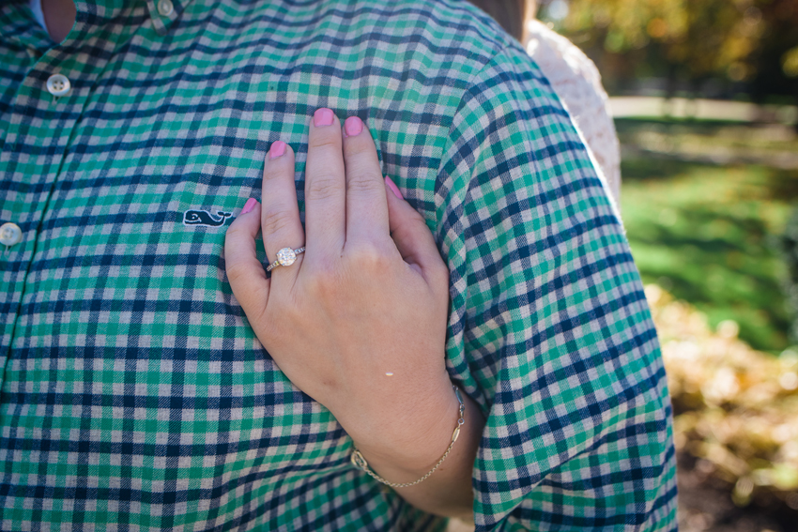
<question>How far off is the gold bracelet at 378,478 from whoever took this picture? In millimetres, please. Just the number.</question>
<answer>317</answer>
